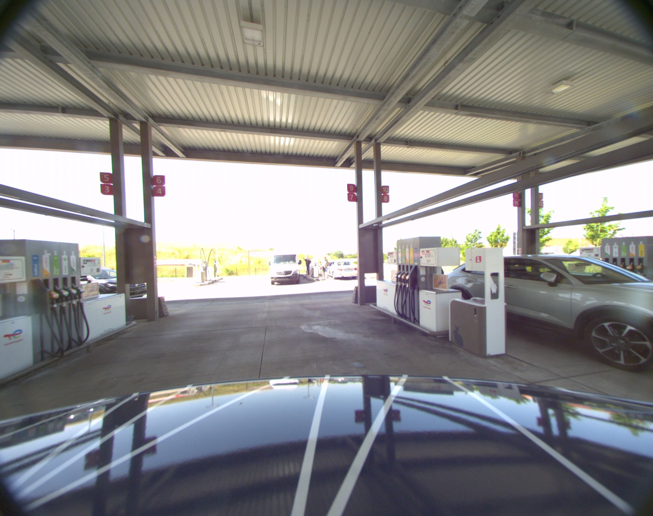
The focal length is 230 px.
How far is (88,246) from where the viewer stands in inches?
1759

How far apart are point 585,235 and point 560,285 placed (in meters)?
29.4

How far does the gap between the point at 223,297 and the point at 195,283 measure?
280 inches

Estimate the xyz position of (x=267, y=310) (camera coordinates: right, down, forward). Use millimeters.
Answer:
(-2116, 1764, 8047)

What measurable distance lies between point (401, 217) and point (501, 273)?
7.24 feet

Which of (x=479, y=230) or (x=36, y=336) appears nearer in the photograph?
(x=36, y=336)

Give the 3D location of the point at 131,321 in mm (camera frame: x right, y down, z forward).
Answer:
(-5651, 1740, 6606)

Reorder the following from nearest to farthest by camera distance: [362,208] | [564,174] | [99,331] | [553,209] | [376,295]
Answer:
[564,174]
[99,331]
[376,295]
[362,208]
[553,209]

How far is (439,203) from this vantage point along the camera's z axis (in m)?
3.82

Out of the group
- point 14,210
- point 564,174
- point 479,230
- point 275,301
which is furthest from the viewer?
point 479,230

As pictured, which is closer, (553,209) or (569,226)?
(569,226)

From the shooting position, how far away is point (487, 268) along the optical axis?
10.7 ft

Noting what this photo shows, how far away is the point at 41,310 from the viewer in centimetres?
351

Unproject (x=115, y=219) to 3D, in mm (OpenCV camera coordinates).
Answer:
(-5689, -1095, 6151)

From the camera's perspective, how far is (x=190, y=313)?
8.03m

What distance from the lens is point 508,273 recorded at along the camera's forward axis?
3298 millimetres

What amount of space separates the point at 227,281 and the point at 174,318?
1243 centimetres

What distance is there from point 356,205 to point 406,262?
327cm

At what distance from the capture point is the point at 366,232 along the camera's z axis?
7.71 m

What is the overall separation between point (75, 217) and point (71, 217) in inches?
3.5

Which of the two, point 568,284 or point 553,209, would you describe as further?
point 553,209

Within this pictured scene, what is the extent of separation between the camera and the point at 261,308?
857 centimetres

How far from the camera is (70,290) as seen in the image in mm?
4111
